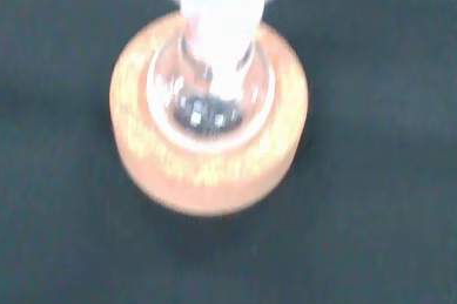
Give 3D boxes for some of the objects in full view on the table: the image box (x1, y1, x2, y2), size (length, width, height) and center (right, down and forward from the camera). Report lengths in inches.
- round wooden base: [109, 13, 308, 217]; [3.0, 2.9, 1.3]; [-0.3, -0.5, 11.4] in

